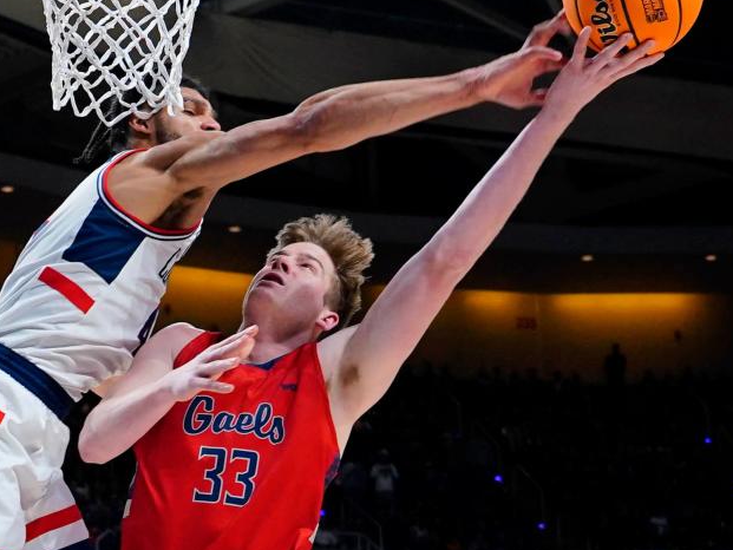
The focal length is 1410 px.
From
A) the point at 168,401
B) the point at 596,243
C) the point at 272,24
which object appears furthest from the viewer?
the point at 596,243

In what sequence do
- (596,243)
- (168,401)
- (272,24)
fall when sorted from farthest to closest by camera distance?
(596,243), (272,24), (168,401)

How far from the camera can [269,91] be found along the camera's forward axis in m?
16.0

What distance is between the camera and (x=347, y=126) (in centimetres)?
333

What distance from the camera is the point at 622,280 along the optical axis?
24519mm

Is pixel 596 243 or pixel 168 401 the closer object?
pixel 168 401

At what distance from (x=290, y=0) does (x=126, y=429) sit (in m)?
13.5

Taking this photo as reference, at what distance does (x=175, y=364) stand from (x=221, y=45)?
495 inches

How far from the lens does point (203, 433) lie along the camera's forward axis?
342 cm

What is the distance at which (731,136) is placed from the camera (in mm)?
18039

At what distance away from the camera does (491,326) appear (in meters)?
25.2

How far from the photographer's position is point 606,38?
3415 mm

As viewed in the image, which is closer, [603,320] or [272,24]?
[272,24]

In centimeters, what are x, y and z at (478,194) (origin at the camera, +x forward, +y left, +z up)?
(348, -27, 20)

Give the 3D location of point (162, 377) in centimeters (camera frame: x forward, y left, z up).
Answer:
(342, 50, -25)

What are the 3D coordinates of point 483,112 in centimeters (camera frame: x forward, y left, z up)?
(1757, -145, 201)

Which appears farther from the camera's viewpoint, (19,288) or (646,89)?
(646,89)

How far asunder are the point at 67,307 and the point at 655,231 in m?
19.9

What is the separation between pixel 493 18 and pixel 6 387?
544 inches

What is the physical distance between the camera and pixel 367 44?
1670 cm

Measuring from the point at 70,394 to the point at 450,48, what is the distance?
14125 millimetres

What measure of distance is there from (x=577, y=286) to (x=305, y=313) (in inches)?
849

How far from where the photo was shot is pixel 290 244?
150 inches
